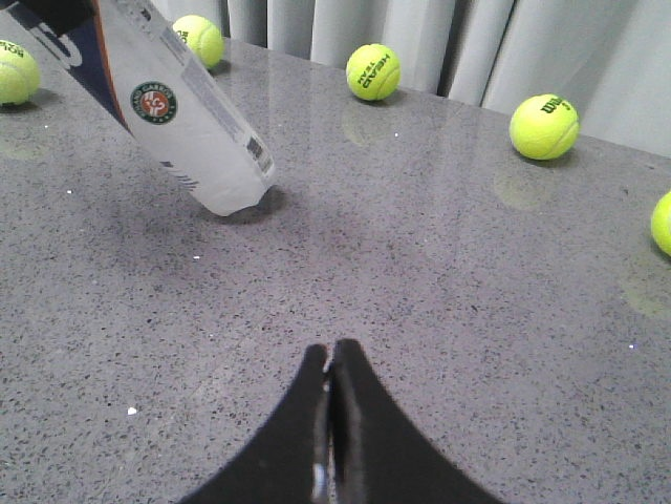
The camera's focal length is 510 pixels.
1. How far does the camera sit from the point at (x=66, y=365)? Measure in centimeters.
30.9 cm.
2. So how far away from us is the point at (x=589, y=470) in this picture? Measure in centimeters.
28.5 cm.
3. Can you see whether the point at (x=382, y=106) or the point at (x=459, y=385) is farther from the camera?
The point at (x=382, y=106).
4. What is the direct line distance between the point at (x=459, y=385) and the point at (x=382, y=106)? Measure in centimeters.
40.6 cm.
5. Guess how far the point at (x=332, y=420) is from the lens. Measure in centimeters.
9.5 cm.
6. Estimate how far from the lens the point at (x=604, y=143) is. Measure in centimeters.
60.8 cm.
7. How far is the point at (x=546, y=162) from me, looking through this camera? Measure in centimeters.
56.1 cm.
